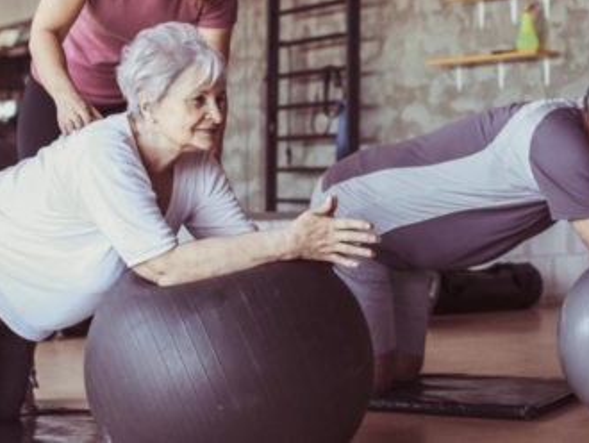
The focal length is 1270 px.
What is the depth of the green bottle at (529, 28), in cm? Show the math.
Edge pixels: (529, 5), (535, 53)
Real size ≈ 24.6 cm
Apparent size = sqrt((535 - 529)^2 + (53 - 5)^2) = 48 px
Depth = focal length * real size / apparent size = 1270 * 24.6 / 48 = 650.9 cm
